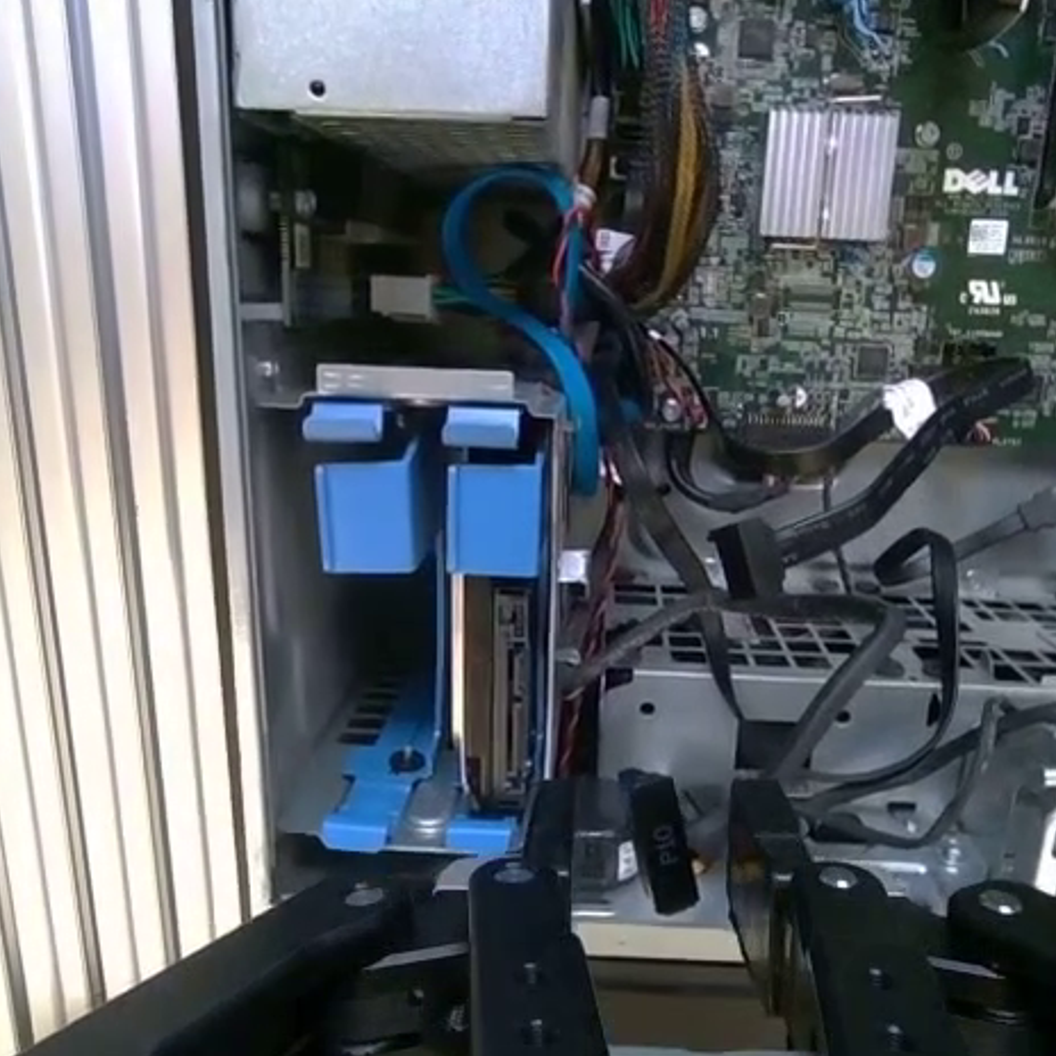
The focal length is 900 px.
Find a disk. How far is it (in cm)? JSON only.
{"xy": [492, 695], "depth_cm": 22.4}
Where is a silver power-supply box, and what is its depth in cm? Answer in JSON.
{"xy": [385, 33], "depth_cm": 17.2}
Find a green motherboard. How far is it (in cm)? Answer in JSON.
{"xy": [875, 276], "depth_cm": 31.7}
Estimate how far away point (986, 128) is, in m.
0.303
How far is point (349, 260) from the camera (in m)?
0.225
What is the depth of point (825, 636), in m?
0.309
